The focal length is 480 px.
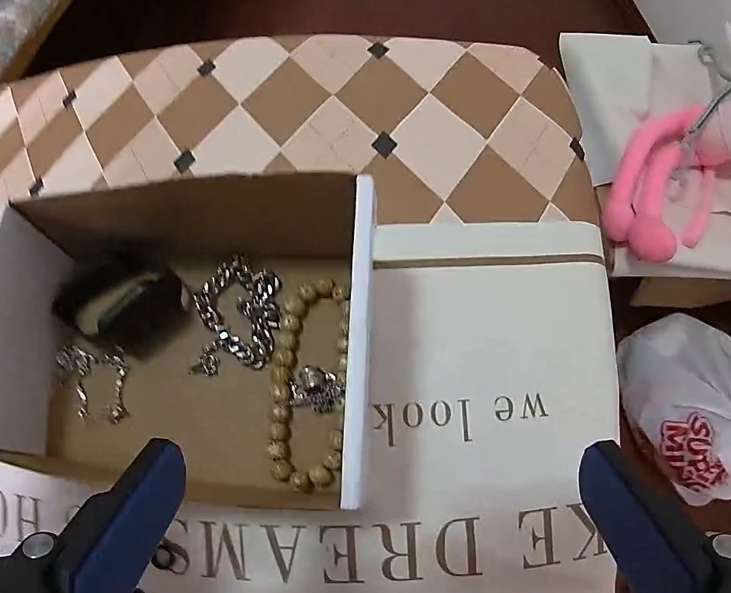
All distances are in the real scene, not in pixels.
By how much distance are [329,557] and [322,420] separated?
0.212 ft

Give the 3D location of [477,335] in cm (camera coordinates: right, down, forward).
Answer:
(5.4, 1.9, 22.5)

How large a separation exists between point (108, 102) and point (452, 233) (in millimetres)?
264

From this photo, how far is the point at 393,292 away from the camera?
23.4cm

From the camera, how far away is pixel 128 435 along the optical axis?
21.1 cm

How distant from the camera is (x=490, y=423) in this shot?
0.21m

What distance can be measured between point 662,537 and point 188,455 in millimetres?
201

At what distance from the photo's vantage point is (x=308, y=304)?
0.756ft

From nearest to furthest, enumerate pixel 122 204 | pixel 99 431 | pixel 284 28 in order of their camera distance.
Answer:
pixel 122 204 → pixel 99 431 → pixel 284 28

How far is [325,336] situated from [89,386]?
0.430ft

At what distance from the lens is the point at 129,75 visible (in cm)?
30.1

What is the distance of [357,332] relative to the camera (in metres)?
0.15

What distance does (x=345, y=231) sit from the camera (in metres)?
0.21

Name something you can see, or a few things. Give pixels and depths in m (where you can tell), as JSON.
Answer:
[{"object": "black band", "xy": [118, 303]}, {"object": "open cardboard box", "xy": [358, 340], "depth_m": 0.152}, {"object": "wooden bead bracelet", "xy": [281, 394]}, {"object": "white plastic bag", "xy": [700, 407], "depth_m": 0.479}, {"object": "pink plush toy", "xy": [723, 146], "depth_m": 0.507}, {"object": "chunky silver chain", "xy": [240, 311]}]

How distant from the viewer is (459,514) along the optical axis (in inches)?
7.69

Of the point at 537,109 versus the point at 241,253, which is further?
the point at 537,109

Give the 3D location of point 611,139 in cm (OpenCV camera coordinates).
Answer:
(33.6, -21.9, 56.5)

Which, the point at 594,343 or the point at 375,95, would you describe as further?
the point at 375,95
